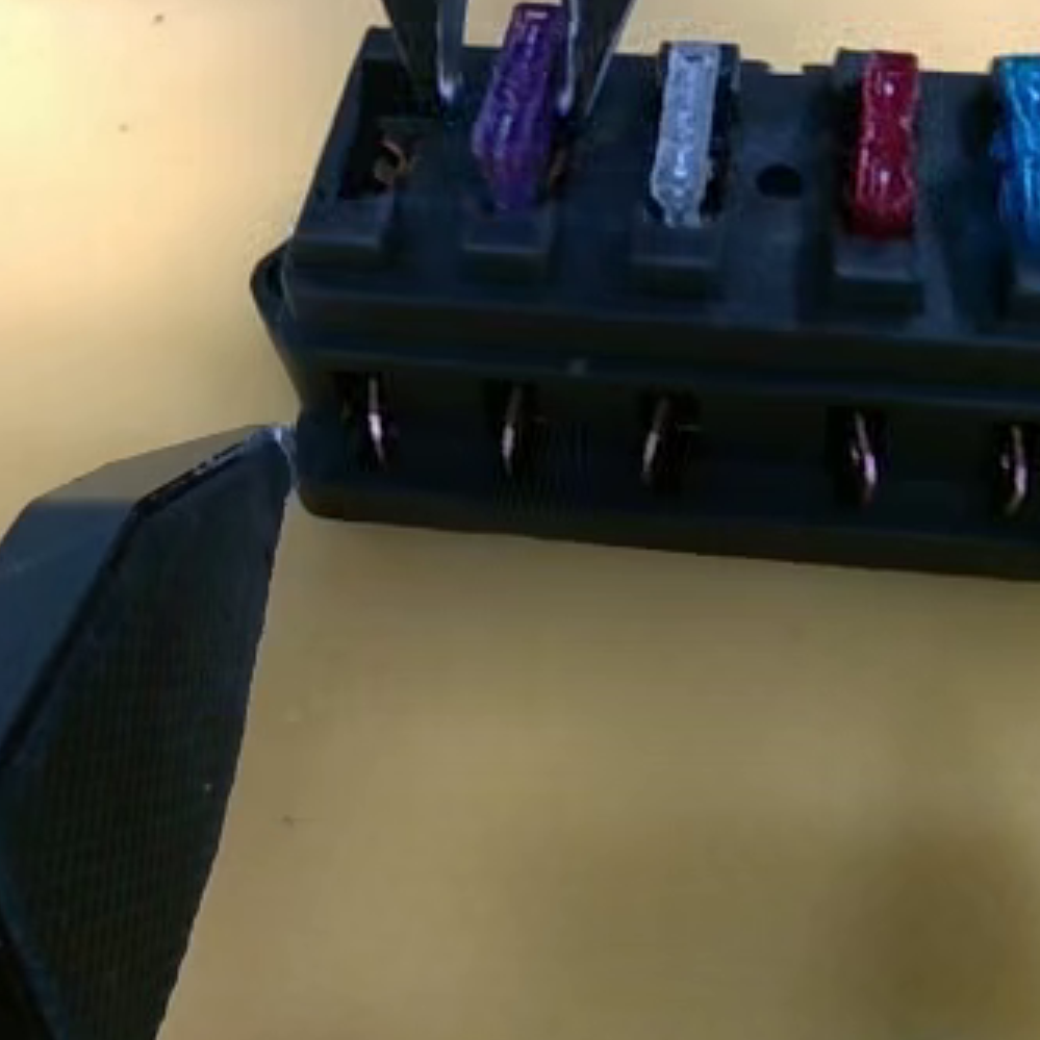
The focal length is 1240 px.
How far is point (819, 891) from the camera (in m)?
0.106
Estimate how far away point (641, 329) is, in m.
0.110
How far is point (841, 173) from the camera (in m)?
0.117
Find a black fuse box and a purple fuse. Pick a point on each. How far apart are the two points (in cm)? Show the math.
Black fuse box: pixel (769, 385), depth ≈ 11.1 cm
Purple fuse: pixel (513, 123), depth ≈ 11.2 cm
Gap across the image ≈ 3.3 cm
Depth gap = 11.2 - 11.1 = 0.1 cm
Total distance = √(gap across the image² + depth gap²) = √(3.3² + 0.1²) = 3.3 cm
